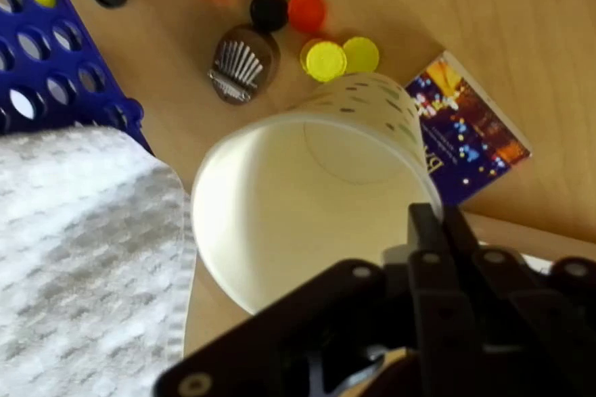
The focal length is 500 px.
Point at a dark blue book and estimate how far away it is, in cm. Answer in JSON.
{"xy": [463, 136], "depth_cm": 39.0}
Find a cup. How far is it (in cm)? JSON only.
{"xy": [304, 220], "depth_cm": 22.1}
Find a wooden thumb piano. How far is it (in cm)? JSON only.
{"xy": [245, 65], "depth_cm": 41.2}
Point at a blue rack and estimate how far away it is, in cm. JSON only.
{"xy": [13, 76], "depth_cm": 33.6}
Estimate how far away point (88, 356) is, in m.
0.301
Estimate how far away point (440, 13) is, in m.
0.377
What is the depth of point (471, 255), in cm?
13.1
